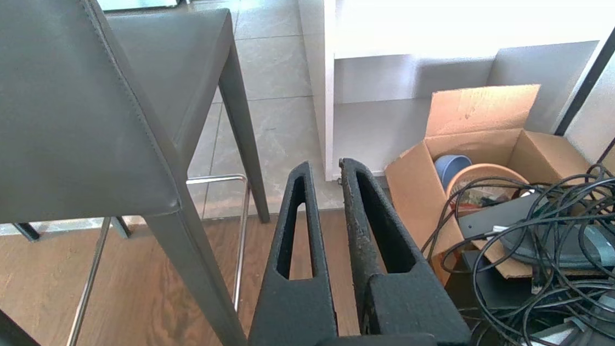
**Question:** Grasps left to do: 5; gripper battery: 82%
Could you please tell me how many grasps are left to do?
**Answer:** There are 5 grasps left to do.

**Question:** Along the viewing direction, how far away is the point at (361, 132)? Report lengths in inches.
**Answer:** 41.2

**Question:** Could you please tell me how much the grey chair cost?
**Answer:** I'm sorry, but the chair's price can't be determined from this photo.

**Question:** Less than 40 in between the lens and the point at (156, 1)?
**Answer:** no

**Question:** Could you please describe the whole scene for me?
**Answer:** The view looks past two black gripper fingers down at an indoor floor that is part wood-look and part grey tile. A grey upholstered chair stands on the left, and white shelving stands at the back. On the right is a cardboard box with assorted items and a tangle of black cables.

**Question:** How far back from the lens is the cardboard box near (490, 145)? Report lengths in inches.
**Answer:** 34.1

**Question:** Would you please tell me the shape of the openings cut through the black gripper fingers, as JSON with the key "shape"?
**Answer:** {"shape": "elongated triangle"}

**Question:** Can you measure the point at (361, 132) to the cardboard box near (490, 145)? Report lengths in inches.
**Answer:** 13.6

